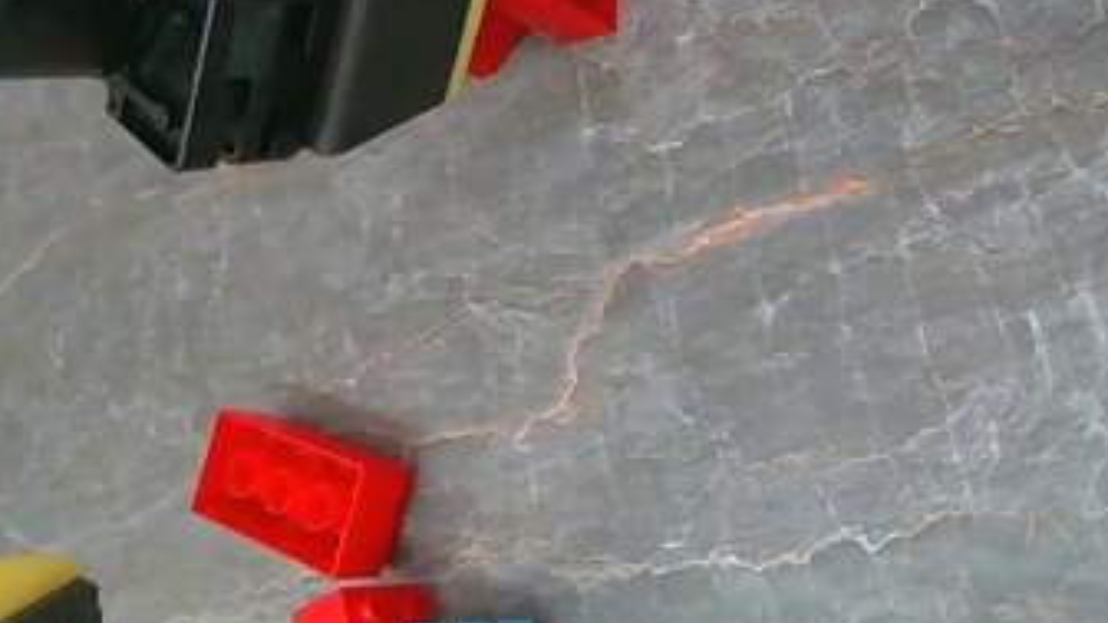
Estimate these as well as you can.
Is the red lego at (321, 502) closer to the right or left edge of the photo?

left

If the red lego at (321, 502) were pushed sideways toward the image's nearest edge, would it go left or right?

left

